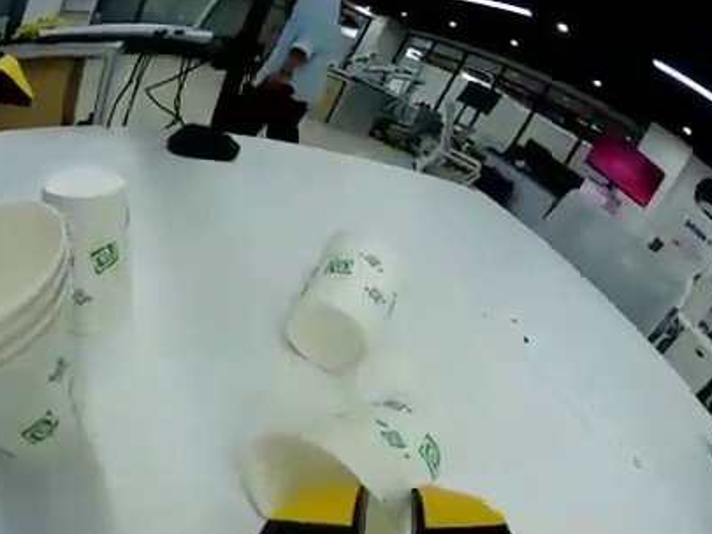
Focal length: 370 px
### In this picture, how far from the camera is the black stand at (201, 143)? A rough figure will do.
44 cm

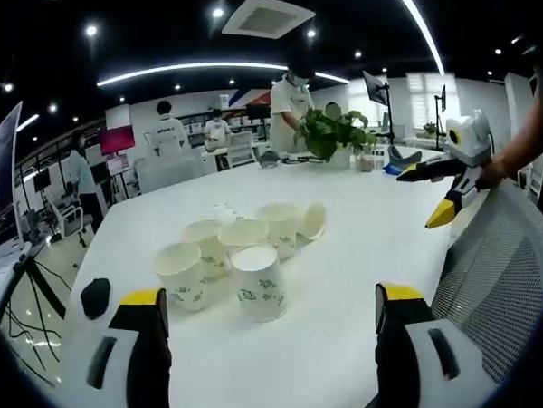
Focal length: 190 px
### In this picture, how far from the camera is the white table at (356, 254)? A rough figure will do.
32 cm

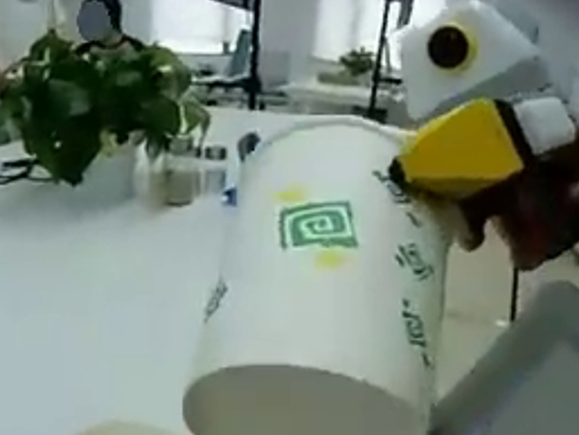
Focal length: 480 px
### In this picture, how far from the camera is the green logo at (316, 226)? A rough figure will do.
11 cm

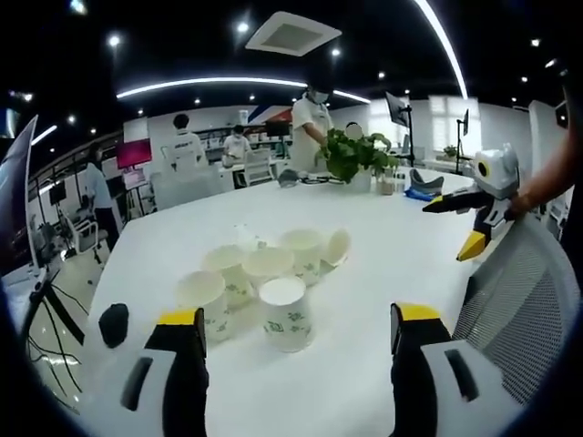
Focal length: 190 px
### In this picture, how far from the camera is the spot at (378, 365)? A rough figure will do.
17 cm

